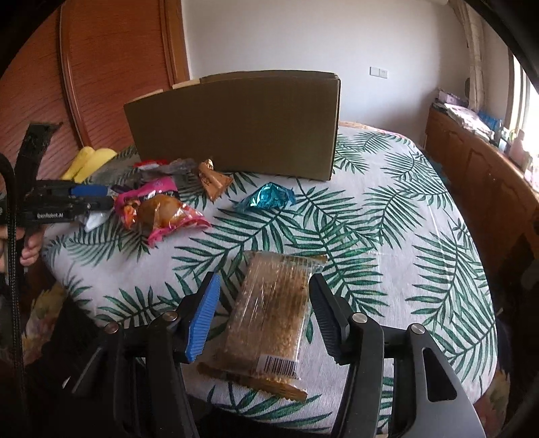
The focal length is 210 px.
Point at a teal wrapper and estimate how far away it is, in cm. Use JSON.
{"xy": [266, 199], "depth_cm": 20.0}
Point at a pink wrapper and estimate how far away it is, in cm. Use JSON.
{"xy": [162, 213], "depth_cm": 17.0}
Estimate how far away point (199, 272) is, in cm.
16.0
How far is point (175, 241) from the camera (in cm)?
18.6
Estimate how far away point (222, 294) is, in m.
0.144
